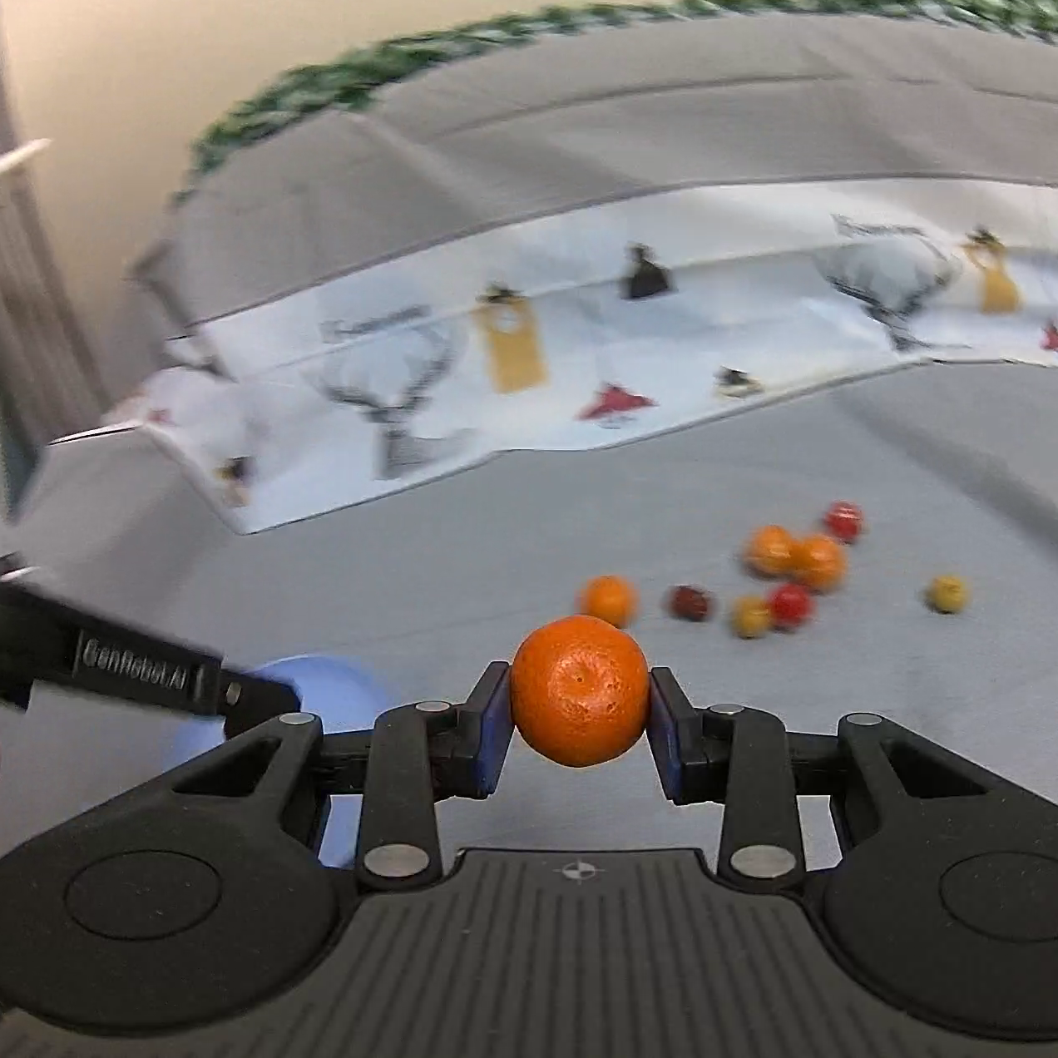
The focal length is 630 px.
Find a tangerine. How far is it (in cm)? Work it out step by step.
Pixel: (580, 690)
Opposite edges: (510, 690), (650, 690)
Size in the image = 650 - 510 = 140 px
Real size: about 2.9 cm
Depth = focal length * real size / size in the image = 630 * 2.9 / 140 = 13.1 cm
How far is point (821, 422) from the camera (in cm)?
56.5
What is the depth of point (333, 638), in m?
0.48
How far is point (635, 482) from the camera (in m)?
0.56
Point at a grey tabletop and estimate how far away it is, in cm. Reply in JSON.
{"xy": [962, 726], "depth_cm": 30.1}
